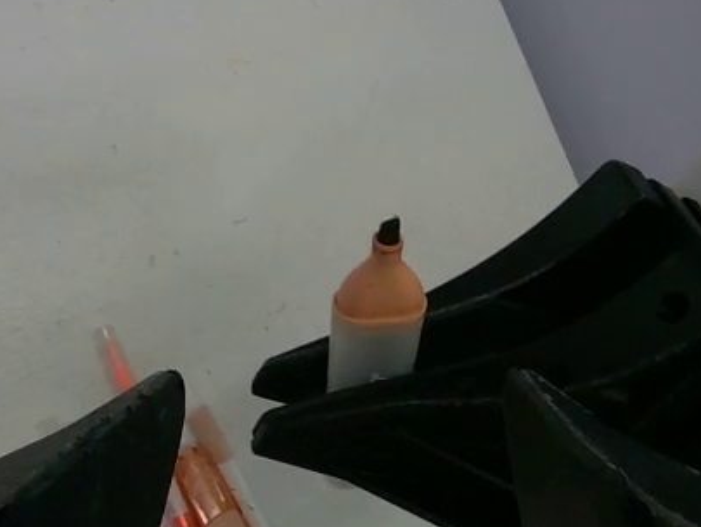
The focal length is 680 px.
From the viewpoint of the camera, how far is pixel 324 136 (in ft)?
1.562

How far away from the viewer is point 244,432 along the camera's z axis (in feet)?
1.237

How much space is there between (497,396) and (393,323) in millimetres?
32

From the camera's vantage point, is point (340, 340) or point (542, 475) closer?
point (542, 475)

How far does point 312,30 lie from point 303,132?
8.7 centimetres

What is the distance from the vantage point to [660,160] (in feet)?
2.198

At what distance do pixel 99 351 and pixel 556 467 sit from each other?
0.926ft

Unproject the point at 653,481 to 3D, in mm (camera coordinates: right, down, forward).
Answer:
(40, 28, 85)

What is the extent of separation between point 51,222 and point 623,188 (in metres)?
0.278

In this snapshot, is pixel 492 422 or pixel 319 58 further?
pixel 319 58

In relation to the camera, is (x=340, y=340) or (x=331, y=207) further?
(x=331, y=207)

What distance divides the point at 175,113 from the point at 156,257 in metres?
0.091

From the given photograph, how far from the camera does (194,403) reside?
14.31 inches

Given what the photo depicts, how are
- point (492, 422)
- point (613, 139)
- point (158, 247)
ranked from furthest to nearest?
point (613, 139) → point (158, 247) → point (492, 422)

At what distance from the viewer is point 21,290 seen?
327mm

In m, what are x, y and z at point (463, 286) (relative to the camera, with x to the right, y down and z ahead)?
(0.032, 0.007, 0.192)

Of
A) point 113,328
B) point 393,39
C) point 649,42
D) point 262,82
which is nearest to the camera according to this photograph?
point 113,328

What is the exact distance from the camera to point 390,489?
0.189m

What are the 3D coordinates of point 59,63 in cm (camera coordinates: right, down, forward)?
(-15.5, -10.7, 37.0)

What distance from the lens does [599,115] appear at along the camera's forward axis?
2.289ft

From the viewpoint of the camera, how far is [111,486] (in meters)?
0.109

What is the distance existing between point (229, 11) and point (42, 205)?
0.625ft

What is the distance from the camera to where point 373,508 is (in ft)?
1.365
